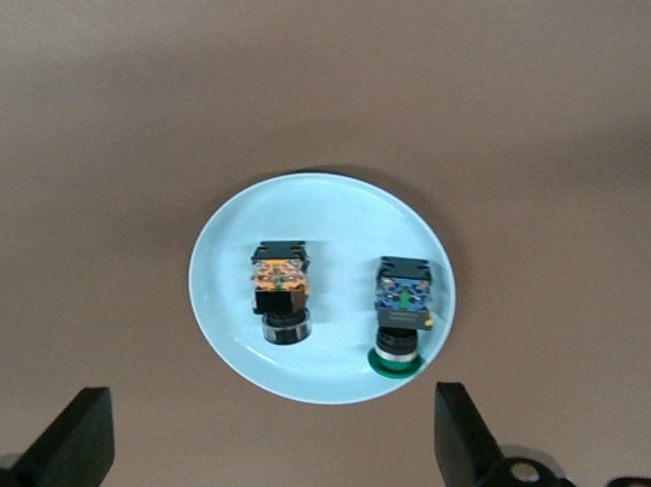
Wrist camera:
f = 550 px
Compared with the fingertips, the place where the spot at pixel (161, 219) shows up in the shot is higher.
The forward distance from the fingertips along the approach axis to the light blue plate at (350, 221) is 21.1 cm.
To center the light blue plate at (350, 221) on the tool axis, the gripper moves 3.6 cm to the right and 2.2 cm up.
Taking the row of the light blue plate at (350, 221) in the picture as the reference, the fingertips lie below it.
